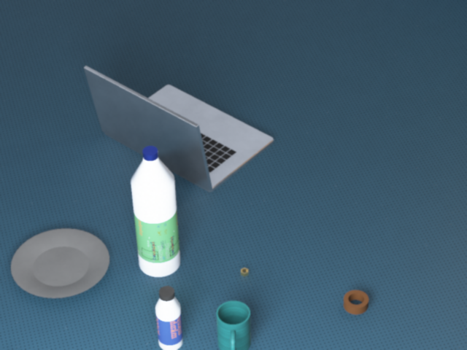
distance camera the bottle seen at (x=168, y=319)
Roughly 2.64 m.

Compared with point (x=136, y=51), is the laptop seen at (x=176, y=131) closer to the camera? Reply YES or NO.
YES.

Checking: how far is the plate seen at (x=60, y=263) from my camera right now?
Roughly 2.89 m.

What is the distance between the camera and point (x=361, y=138)?
Roughly 3.19 m.

If you measured from the camera, would point (x=225, y=308) or point (x=252, y=138) be closer?
Point (x=225, y=308).

